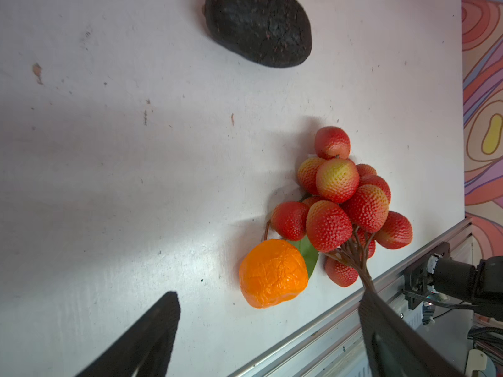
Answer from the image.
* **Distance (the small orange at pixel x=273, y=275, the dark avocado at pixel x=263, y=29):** 176 mm
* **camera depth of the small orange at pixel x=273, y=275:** 159 mm
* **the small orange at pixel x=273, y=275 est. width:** 55 mm
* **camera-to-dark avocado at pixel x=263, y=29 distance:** 163 mm
